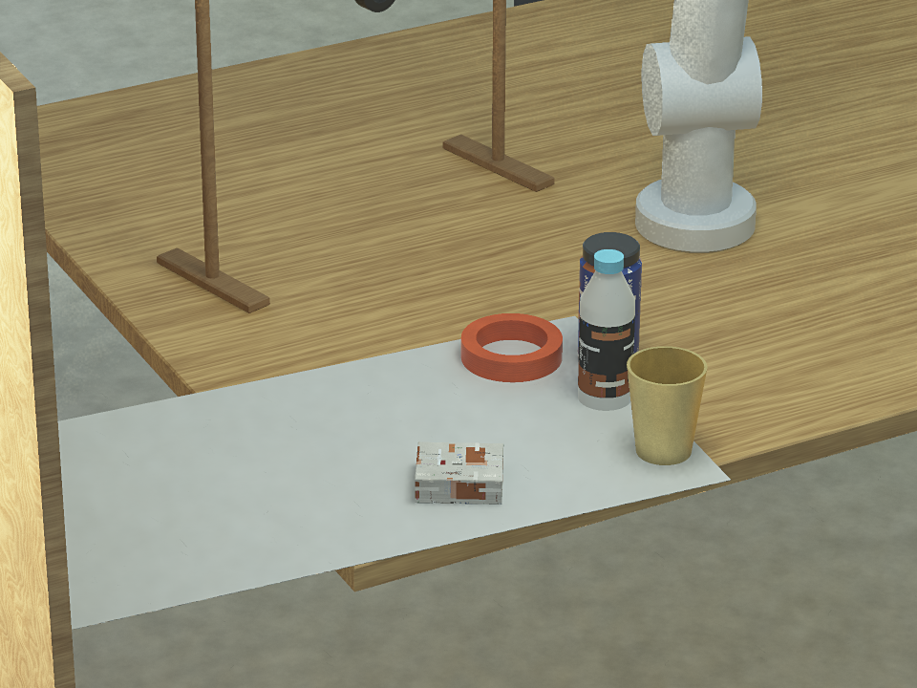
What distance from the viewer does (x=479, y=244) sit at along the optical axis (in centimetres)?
365.9

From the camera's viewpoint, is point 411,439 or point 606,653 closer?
point 411,439

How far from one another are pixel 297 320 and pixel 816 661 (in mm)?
1196

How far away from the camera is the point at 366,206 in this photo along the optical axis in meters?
3.739

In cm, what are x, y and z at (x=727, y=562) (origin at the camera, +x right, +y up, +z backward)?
(38.2, -31.0, -460.2)

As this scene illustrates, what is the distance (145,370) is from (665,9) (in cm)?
122.8

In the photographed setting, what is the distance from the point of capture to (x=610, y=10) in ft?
13.912

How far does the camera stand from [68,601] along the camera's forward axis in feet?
9.574

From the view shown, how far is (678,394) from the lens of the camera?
318.6 centimetres

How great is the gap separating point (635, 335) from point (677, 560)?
4.144ft

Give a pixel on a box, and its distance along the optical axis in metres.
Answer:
(458,473), 3.169 metres

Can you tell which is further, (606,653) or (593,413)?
(606,653)

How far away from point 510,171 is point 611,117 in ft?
0.711

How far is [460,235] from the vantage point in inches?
144.76

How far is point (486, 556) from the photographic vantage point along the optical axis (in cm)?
461.4

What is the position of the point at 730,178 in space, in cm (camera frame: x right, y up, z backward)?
(30.6, 18.7, -364.6)

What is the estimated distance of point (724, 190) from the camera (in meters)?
3.645

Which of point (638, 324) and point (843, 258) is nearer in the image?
point (638, 324)
